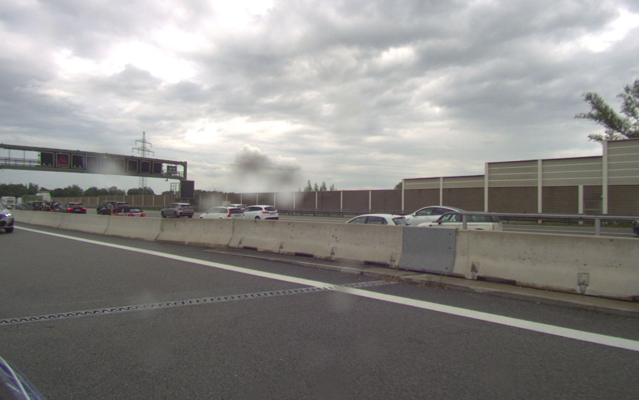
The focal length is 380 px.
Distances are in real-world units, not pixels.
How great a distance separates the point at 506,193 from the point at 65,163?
53458 millimetres

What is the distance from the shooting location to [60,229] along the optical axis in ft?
61.2

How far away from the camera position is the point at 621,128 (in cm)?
3947

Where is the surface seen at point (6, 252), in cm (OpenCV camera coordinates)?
(-878, 142, 1043)

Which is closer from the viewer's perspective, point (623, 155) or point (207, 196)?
point (623, 155)

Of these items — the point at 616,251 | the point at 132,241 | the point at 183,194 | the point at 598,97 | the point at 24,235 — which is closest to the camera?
the point at 616,251

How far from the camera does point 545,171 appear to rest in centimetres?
2899

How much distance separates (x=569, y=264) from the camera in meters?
5.59

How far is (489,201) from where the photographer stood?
3160cm

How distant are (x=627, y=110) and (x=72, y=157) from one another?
65.8 m

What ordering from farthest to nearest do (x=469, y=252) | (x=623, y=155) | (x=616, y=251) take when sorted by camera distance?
(x=623, y=155) → (x=469, y=252) → (x=616, y=251)

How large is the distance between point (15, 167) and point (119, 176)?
1254cm

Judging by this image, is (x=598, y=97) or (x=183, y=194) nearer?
(x=598, y=97)

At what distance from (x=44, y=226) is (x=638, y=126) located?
5186 centimetres

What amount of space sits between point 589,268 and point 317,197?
40.2m

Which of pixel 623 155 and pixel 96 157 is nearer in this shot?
pixel 623 155

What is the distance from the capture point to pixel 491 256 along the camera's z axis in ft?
20.6

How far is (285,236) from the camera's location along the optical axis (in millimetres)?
9420

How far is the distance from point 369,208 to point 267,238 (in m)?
31.0

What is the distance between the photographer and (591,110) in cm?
4079

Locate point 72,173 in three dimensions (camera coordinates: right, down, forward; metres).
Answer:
(-33.97, -3.47, 50.96)

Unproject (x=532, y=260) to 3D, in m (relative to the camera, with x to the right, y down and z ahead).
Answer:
(3.29, 0.91, 5.88)

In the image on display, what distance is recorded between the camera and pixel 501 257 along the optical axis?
6.20 m
